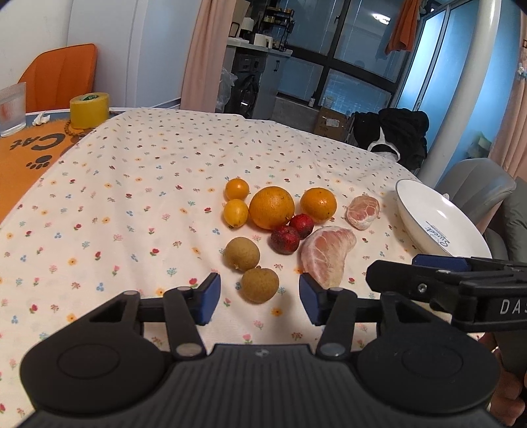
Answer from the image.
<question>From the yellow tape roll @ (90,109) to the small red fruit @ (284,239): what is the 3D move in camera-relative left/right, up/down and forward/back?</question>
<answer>0.316 metres to the right, then 0.210 metres down, then 0.105 metres back</answer>
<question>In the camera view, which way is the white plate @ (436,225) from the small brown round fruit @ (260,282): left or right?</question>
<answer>right</answer>
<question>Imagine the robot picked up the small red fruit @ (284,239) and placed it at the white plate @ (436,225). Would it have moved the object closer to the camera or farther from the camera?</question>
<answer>farther</answer>
